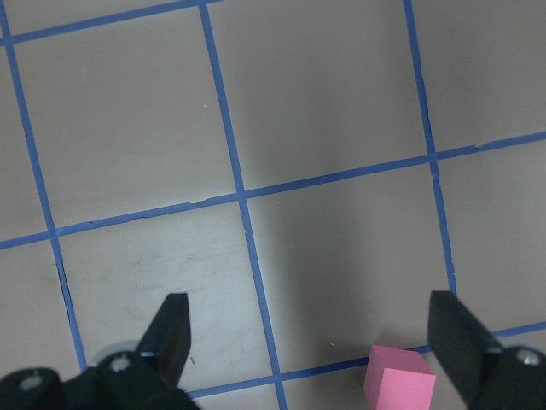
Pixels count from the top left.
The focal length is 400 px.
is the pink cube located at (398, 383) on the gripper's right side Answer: Yes.
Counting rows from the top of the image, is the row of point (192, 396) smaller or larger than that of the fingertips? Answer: The row number is larger for point (192, 396).
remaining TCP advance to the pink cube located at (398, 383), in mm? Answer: The pink cube located at (398, 383): 252 mm.
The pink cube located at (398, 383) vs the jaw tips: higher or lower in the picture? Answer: The pink cube located at (398, 383) is lower in the picture.
